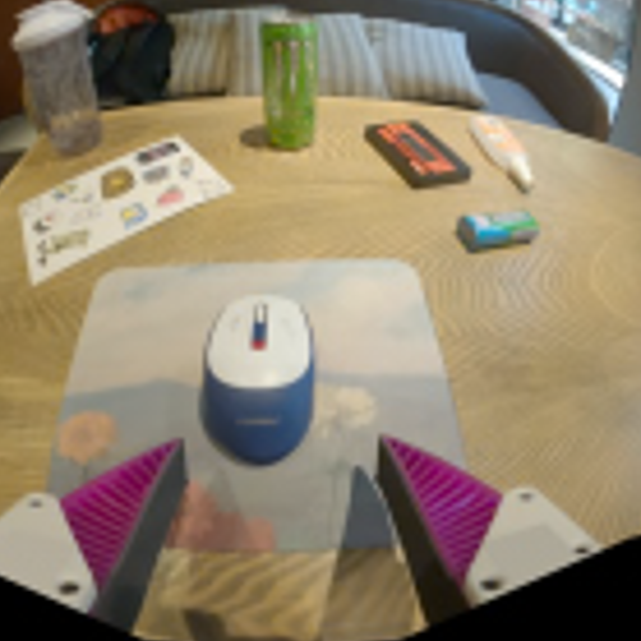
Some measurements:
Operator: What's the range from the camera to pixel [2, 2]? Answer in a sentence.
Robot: I'd estimate 1.461m.
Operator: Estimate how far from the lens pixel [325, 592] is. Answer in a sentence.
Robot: The camera is 0.181m from pixel [325, 592].
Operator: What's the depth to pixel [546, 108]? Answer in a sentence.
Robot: I'd estimate 1.048m.
